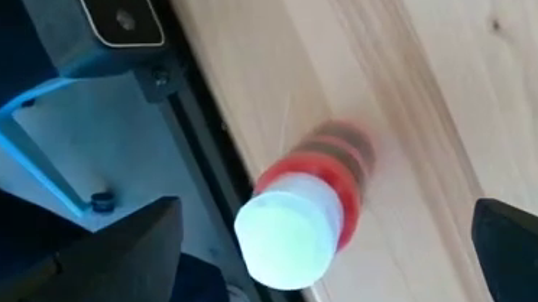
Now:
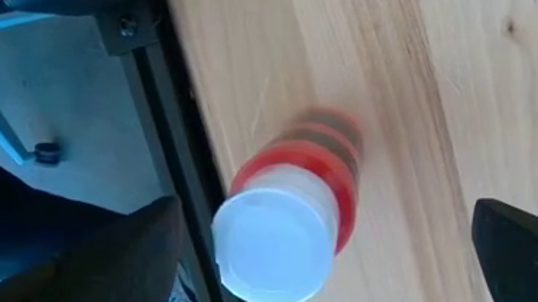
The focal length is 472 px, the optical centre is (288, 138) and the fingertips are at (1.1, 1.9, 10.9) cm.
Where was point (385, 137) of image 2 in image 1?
[398, 139]
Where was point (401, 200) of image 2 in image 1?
[422, 194]
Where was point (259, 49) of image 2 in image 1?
[275, 77]
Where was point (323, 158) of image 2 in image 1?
[329, 166]
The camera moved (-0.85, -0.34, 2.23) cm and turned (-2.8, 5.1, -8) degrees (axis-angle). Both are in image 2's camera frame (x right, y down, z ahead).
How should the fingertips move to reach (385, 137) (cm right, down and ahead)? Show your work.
Match in image 1: (398, 139)
Lens distortion: small
Without the rotation = (398, 139) rotated by (2.8, -5.1, 8) degrees = (355, 128)
Parallax in x = 355 - 385 = -30 px
Pixels from centre = 355 - 288 = 67 px
Depth = (focal length × move right - pixels from centre × move ahead) / parallax = (472 × (-0.85) - 67 × 2.23) / (-30) = (-401.2 - 149.41) / (-30) = -550.61 / (-30) = 18.4 cm
Right of the camera = (x - centre x) × depth / focal length = (385 - 288) × 18.4 / 472 = 3.8 cm
Down from the camera = (y - centre y) × depth / focal length = (137 - 138) × 18.4 / 472 = 0.0 cm
Offset = (right, down, depth) - fingertips = (3.8, 0.0, 18.4) - (1.1, 1.9, 10.9) = (2.7, -1.9, 7.5) cm
Between the fingers? no
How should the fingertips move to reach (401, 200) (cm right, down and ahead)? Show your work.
Match in image 1: (422, 194)
Lens distortion: small
Without the rotation = (422, 194) rotated by (2.8, -5.1, 8) degrees = (370, 185)
Parallax in x = 370 - 401 = -31 px
Pixels from centre = 370 - 288 = 82 px
Depth = (focal length × move right - pixels from centre × move ahead) / parallax = (472 × (-0.85) - 82 × 2.23) / (-31) = (-401.2 - 182.86) / (-31) = -584.06 / (-31) = 18.8 cm
Right of the camera = (x - centre x) × depth / focal length = (401 - 288) × 18.8 / 472 = 4.5 cm
Down from the camera = (y - centre y) × depth / focal length = (200 - 138) × 18.8 / 472 = 2.5 cm
Offset = (right, down, depth) - fingertips = (4.5, 2.5, 18.8) - (1.1, 1.9, 10.9) = (3.4, 0.6, 7.9) cm
Between the fingers? no
